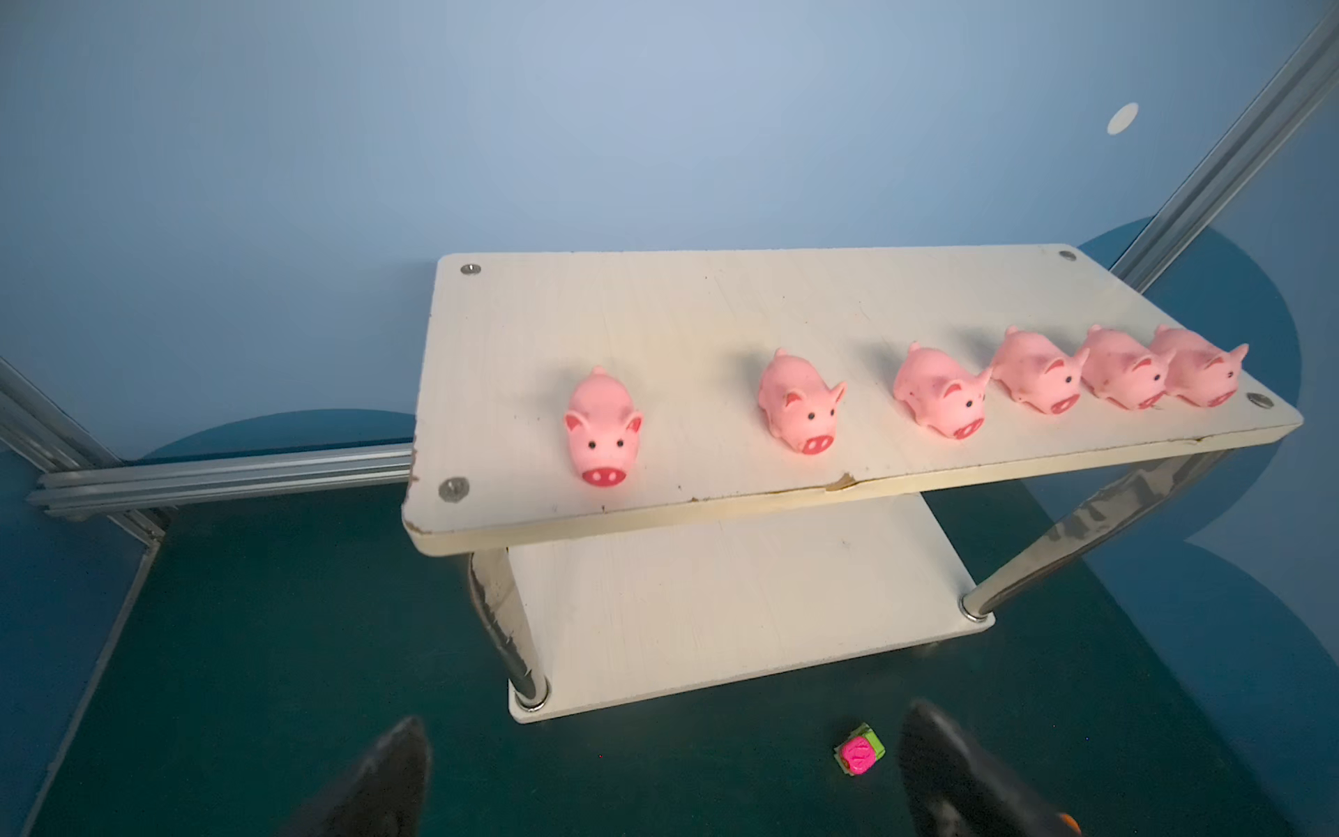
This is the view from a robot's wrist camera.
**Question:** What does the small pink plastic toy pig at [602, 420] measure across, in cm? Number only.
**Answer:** 3.0

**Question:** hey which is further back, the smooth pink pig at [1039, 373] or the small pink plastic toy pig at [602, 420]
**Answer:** smooth pink pig

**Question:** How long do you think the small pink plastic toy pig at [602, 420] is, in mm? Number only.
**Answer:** 43

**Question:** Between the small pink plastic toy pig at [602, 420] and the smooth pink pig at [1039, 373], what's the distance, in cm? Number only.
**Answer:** 23.3

